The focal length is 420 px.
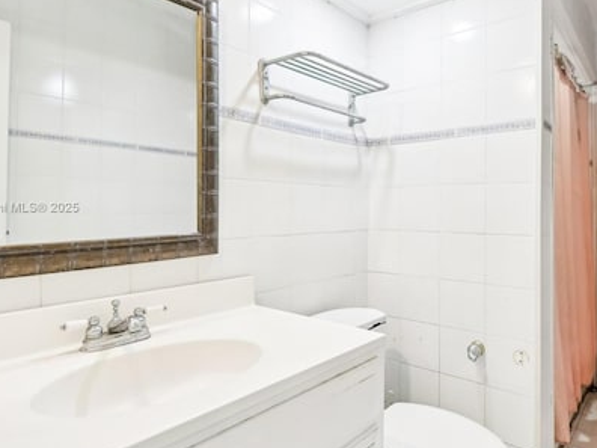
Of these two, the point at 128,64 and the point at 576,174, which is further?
the point at 576,174

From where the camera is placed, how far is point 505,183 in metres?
1.48

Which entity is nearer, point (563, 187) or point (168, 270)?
point (168, 270)

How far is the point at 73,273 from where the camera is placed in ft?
3.70

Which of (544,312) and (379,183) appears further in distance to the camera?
(379,183)

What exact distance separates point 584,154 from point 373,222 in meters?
1.55

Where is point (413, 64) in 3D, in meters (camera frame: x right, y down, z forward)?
(0.51, -0.70, 1.77)

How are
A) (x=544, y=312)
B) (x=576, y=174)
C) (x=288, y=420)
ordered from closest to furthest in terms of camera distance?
(x=288, y=420) < (x=544, y=312) < (x=576, y=174)

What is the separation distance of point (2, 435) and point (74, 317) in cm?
42

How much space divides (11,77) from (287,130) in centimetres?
81

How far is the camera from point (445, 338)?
168cm

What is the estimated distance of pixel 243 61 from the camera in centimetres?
146

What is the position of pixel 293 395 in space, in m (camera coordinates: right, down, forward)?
(0.00, 0.34, 0.85)

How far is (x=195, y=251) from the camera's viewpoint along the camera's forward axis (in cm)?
134

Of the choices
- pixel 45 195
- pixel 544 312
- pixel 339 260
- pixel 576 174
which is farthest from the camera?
pixel 576 174

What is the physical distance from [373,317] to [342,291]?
23 centimetres

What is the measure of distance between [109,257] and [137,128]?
14.2 inches

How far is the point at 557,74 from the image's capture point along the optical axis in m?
1.75

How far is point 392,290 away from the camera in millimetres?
1860

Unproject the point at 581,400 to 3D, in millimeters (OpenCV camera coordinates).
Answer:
(1750, 1096, 2395)

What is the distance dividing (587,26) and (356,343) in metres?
2.59

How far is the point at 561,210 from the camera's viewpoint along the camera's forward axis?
1843 millimetres

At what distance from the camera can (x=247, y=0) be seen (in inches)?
57.7
